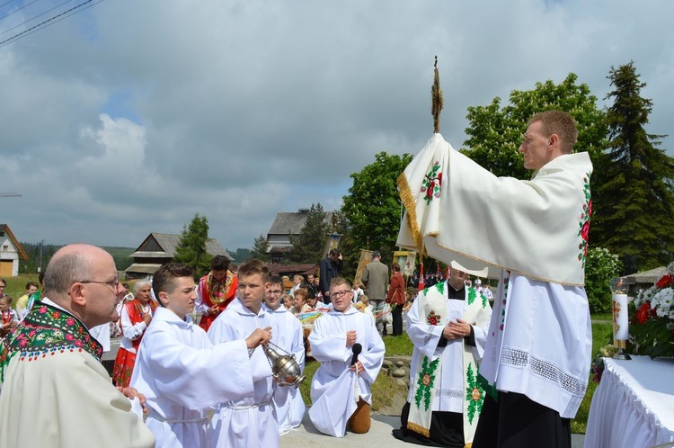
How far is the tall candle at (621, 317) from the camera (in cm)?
446.9
